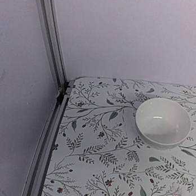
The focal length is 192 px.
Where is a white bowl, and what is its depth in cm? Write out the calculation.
Position in the image: (162, 121)
Edges: (147, 139), (177, 103)
Apparent span = sqrt((177 - 147)^2 + (139 - 103)^2) = 47 px
Physical span: about 10.4 cm
Distance from the camera = focal length * physical span / apparent span = 192 * 10.4 / 47 = 42.5 cm
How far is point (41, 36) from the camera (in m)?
0.413
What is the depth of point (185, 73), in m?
0.510
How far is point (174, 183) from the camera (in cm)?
35.7
